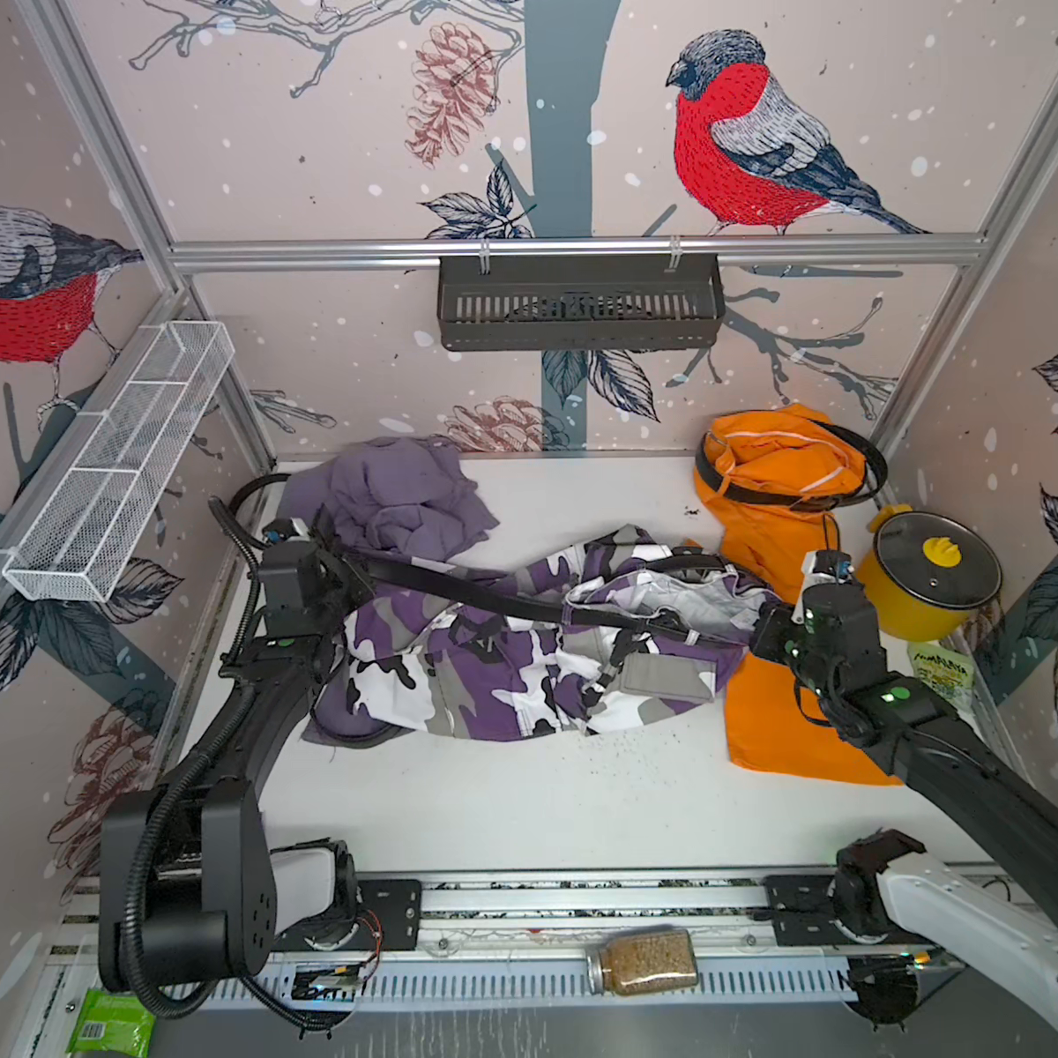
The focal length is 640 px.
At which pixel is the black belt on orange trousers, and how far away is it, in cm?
(846, 497), 110.1 cm
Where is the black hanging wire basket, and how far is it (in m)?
(486, 303), 0.958 m
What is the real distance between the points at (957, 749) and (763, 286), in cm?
74.7
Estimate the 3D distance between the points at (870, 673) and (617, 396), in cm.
69.8
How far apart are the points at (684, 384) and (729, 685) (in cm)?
54.7
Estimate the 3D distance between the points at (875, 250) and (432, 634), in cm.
85.4
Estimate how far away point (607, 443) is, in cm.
126.0
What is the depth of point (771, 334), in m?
1.090
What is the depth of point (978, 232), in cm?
93.8
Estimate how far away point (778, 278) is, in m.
1.007
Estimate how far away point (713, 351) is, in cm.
112.0
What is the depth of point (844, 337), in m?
1.090
